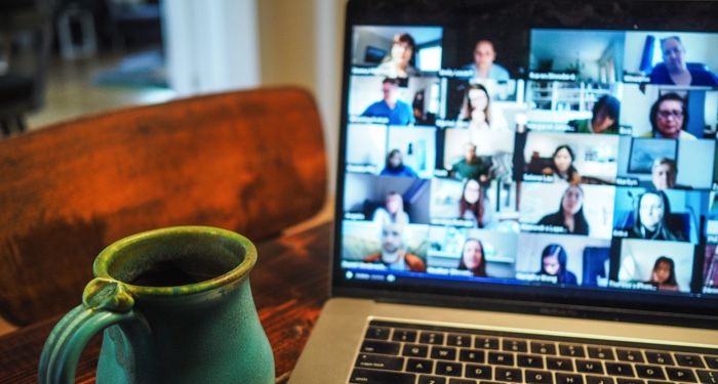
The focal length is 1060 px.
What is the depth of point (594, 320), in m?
0.68
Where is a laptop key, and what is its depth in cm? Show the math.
Location: (380, 361)
Opposite edges: (357, 359), (403, 364)
Apparent size = √((403 - 357)² + (364 - 359)²) = 46 px
Physical size ≈ 2.8 cm
Depth = focal length × physical size / apparent size = 1060 × 2.8 / 46 = 64.5 cm
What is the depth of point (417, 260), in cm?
70.2
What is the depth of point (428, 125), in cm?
69.6
